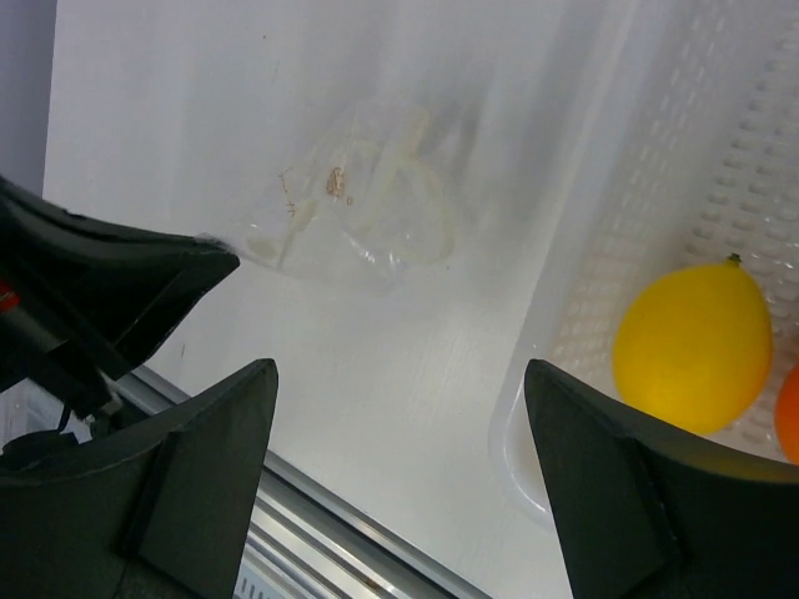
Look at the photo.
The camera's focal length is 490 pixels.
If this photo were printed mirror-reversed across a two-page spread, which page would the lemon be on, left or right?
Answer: left
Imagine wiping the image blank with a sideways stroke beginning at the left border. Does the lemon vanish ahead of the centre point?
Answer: no
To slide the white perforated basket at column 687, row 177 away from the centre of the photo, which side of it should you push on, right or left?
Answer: left
